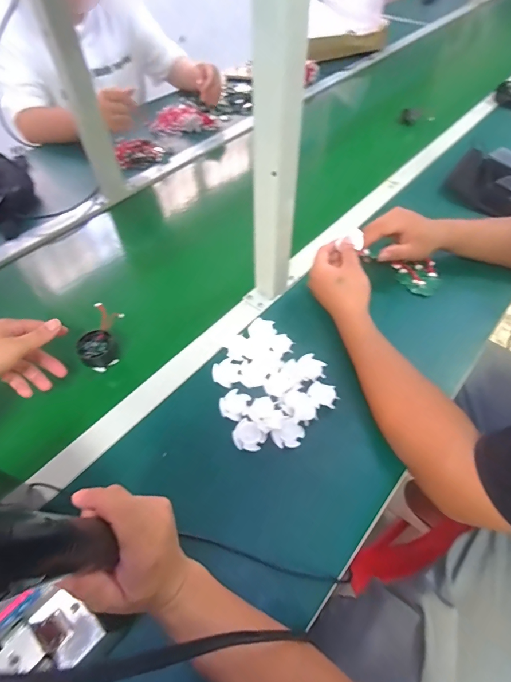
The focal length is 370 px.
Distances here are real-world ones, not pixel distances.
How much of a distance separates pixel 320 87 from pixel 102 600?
1.332 m

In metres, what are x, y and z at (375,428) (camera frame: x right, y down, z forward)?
(0.153, 0.111, 0.472)

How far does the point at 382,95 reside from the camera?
1.410m

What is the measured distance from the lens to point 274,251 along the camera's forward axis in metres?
0.542

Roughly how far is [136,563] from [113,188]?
0.748 metres

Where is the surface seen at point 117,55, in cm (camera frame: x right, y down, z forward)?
(-38.8, -80.3, 104.4)

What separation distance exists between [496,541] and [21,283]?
0.937m

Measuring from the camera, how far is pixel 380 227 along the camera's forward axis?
58.6 centimetres

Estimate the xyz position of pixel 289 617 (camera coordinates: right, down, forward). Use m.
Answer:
(0.034, 0.279, 0.374)

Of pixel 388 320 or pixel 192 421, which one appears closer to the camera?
pixel 192 421

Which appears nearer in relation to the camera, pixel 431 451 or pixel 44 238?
pixel 431 451

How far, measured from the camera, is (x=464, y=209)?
742 mm

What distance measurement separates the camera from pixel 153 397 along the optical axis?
511 millimetres

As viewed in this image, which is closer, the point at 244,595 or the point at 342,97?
the point at 244,595

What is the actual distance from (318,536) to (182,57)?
1265 mm

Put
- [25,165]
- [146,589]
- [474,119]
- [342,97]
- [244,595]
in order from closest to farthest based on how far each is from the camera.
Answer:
[146,589], [244,595], [25,165], [474,119], [342,97]

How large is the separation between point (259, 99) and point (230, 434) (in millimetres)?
387

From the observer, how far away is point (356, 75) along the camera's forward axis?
120.2cm

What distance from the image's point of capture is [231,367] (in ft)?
1.744

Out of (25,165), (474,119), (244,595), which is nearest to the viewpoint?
(244,595)

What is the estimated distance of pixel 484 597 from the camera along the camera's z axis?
19.83 inches

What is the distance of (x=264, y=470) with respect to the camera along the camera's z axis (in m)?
0.461
